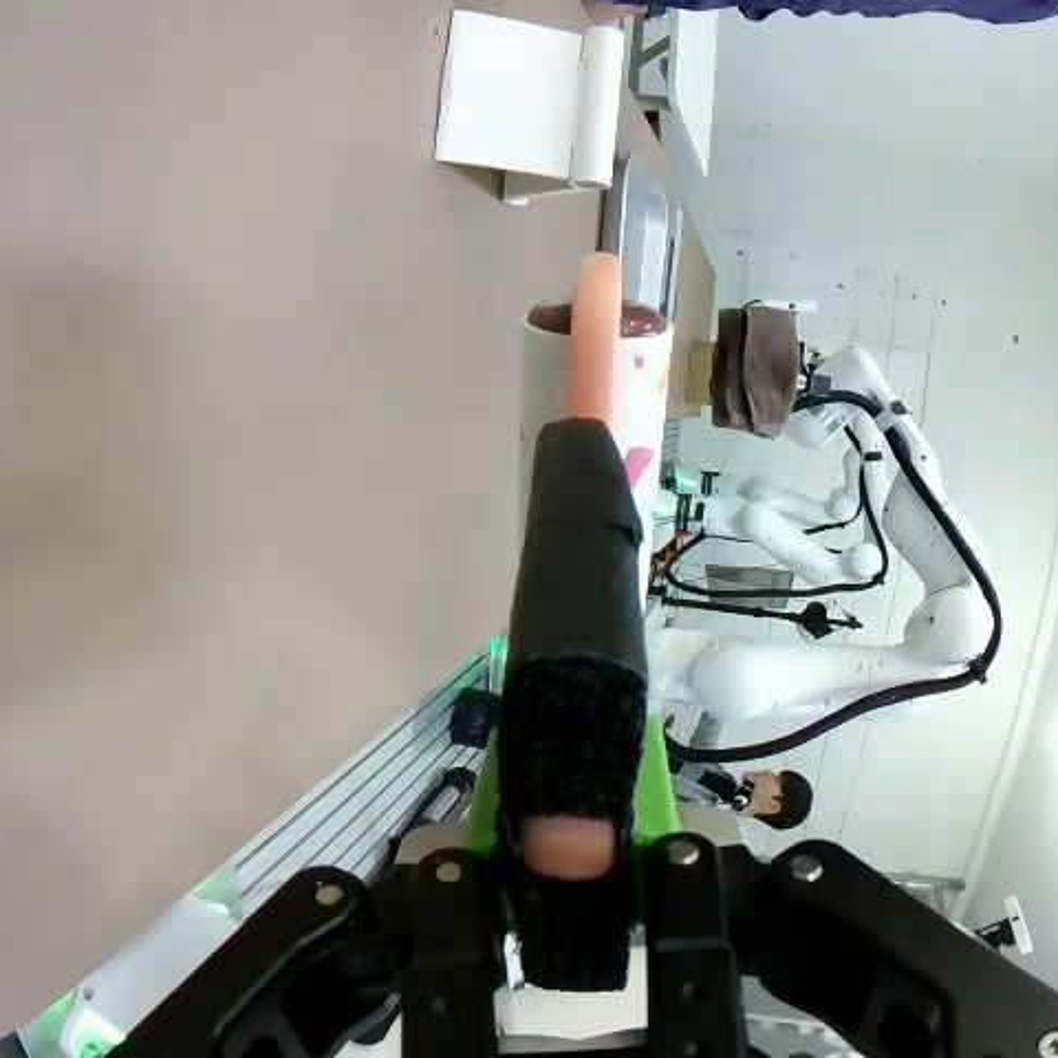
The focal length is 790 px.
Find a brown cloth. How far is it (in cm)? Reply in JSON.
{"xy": [759, 342], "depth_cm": 88.6}
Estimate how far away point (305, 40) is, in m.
0.279
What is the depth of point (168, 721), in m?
0.283
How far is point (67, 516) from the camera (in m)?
0.220
